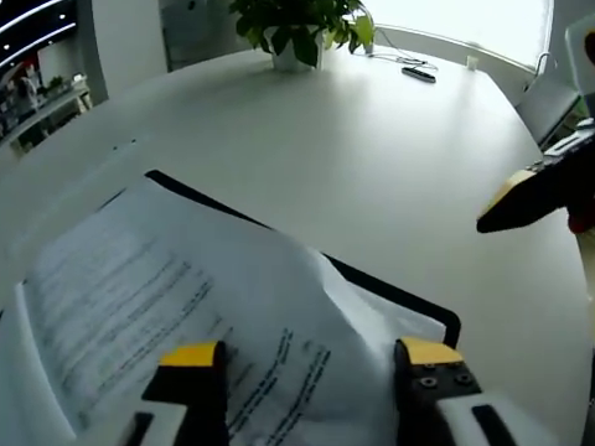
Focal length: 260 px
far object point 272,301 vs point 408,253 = point 408,253
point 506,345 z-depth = 4 inches
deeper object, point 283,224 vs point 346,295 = point 283,224
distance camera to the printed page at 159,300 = 6 inches
